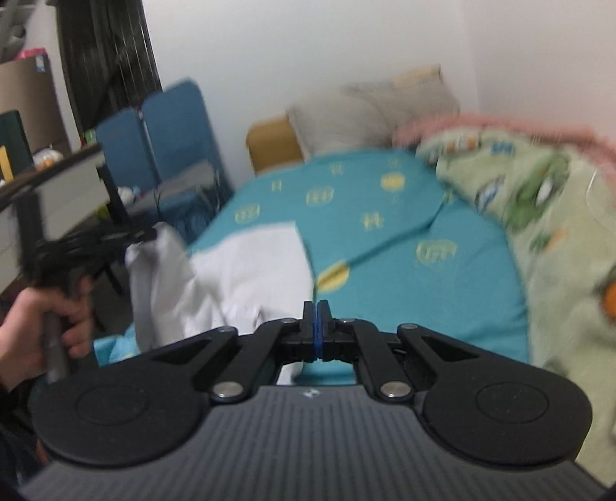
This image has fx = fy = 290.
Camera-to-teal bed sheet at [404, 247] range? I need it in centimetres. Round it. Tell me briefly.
50 centimetres or so.
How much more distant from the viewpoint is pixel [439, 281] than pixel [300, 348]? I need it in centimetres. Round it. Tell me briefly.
It's 32 centimetres farther away.
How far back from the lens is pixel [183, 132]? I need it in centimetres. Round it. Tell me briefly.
It's about 128 centimetres away.
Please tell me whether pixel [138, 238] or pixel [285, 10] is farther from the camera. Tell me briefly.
Pixel [285, 10] is deeper.
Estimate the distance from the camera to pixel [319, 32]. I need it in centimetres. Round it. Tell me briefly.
About 102 centimetres from the camera.
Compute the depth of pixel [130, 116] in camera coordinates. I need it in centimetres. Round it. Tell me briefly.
125 centimetres, roughly.
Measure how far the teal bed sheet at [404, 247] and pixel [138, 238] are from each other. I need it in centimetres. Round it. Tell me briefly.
~43 centimetres
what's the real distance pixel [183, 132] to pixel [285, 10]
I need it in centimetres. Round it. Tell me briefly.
Close to 78 centimetres.
